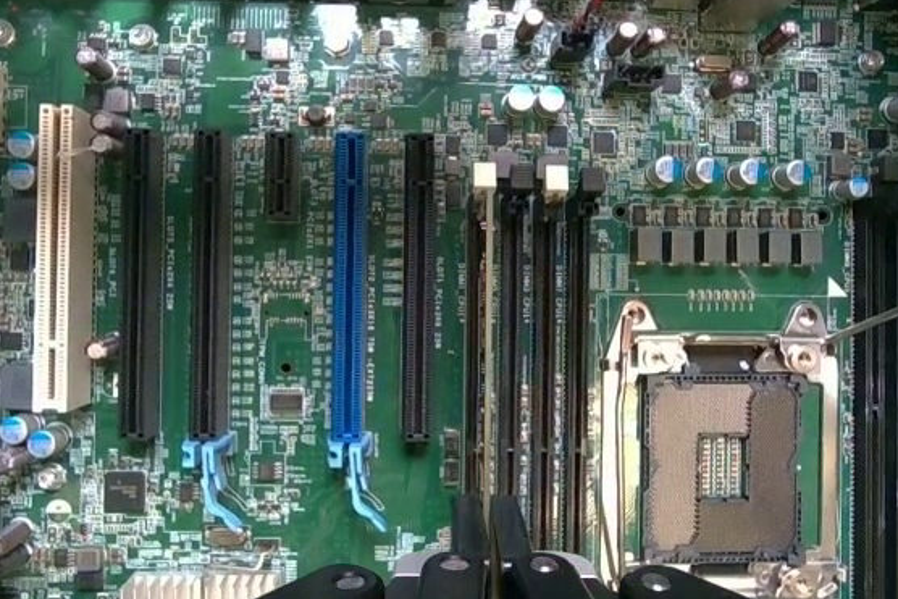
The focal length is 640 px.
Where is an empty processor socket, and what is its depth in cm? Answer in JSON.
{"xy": [721, 464], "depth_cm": 19.9}
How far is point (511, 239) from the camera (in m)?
0.20
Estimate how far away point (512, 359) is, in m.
0.20
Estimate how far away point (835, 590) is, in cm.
19.9
